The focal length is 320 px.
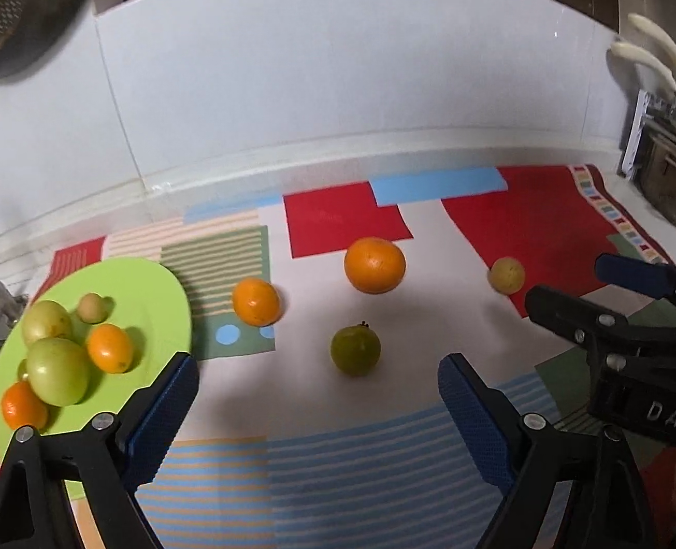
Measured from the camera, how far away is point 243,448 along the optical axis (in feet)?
0.485

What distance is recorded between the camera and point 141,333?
0.653 feet

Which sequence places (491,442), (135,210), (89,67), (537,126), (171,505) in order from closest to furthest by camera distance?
1. (491,442)
2. (171,505)
3. (89,67)
4. (135,210)
5. (537,126)

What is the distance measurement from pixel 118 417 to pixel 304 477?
4.09 inches

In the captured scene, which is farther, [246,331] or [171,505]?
[246,331]

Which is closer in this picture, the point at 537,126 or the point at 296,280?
the point at 296,280

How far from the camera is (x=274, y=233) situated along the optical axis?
0.279 metres

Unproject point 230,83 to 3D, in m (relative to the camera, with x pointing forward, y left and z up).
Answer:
(0.241, 0.096, 0.175)

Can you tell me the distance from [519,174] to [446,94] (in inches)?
5.00

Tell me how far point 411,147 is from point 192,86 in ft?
0.748

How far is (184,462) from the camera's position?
5.48 inches

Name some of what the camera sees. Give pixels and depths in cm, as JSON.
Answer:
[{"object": "lime green plate", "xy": [150, 289], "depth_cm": 21.9}, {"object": "yellowish fruit", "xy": [506, 274], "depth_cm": 20.4}, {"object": "green fruit", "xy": [355, 348], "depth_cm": 17.0}]

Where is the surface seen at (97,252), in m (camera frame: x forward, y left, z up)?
(0.269, 0.256, 0.022)

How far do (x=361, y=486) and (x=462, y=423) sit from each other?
0.249 ft

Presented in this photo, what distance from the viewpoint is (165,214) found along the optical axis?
29.6 cm

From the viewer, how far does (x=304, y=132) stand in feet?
0.955

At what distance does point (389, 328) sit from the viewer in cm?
20.4

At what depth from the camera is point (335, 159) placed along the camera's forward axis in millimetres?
301
